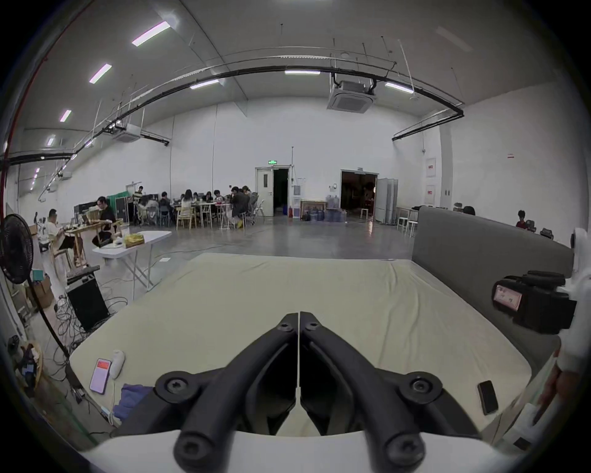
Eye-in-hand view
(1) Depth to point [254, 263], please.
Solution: Around 1.350 m
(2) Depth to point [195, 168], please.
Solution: Around 6.657 m
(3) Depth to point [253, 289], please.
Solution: Around 0.968 m
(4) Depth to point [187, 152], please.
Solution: Around 6.453 m
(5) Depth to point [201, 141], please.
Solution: Around 6.347 m
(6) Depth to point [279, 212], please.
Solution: Around 7.694 m
